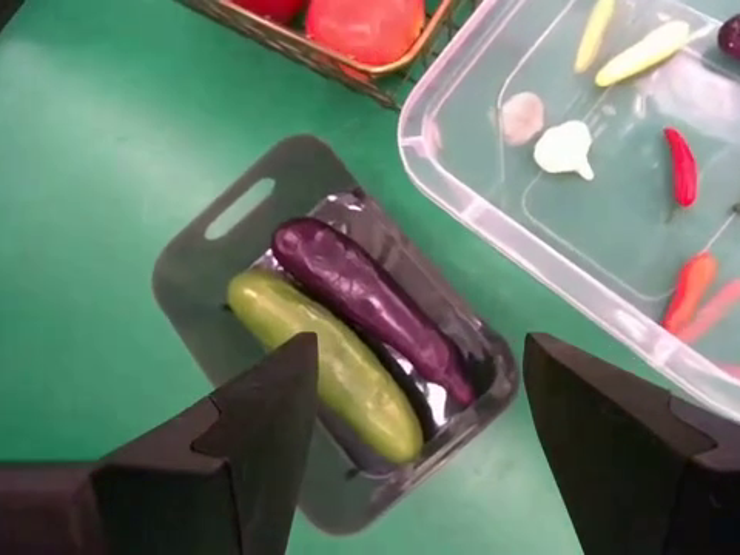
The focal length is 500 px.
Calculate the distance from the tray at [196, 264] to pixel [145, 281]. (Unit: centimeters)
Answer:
Roughly 10.4 centimetres in a straight line.
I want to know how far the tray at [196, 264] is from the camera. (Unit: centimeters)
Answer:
33.0 centimetres.
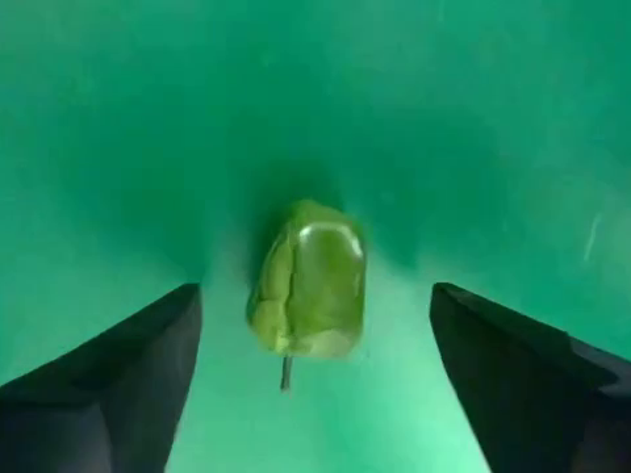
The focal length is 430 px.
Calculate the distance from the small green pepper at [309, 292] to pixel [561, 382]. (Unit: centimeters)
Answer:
Roughly 5.0 centimetres in a straight line.
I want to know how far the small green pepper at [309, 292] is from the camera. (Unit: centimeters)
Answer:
9.8 centimetres.
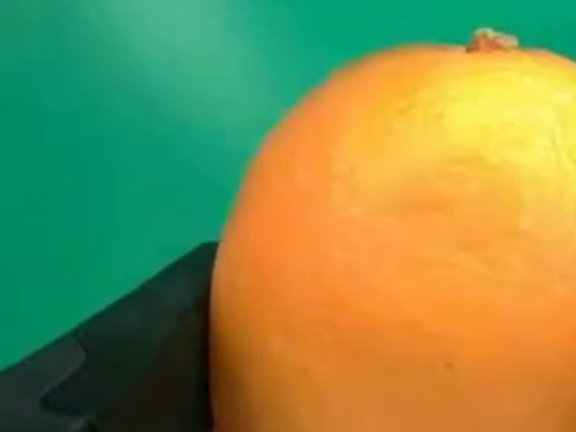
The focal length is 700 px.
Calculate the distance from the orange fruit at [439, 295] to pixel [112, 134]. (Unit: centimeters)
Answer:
Roughly 29.5 centimetres in a straight line.
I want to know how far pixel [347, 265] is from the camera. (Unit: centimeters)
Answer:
7.6 centimetres.
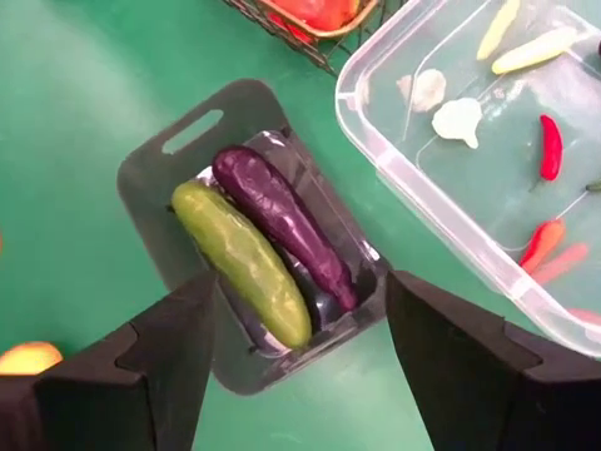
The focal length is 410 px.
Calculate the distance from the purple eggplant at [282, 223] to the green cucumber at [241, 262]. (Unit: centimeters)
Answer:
Roughly 4.4 centimetres in a straight line.
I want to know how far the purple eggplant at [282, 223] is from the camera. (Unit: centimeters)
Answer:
32.4 centimetres.
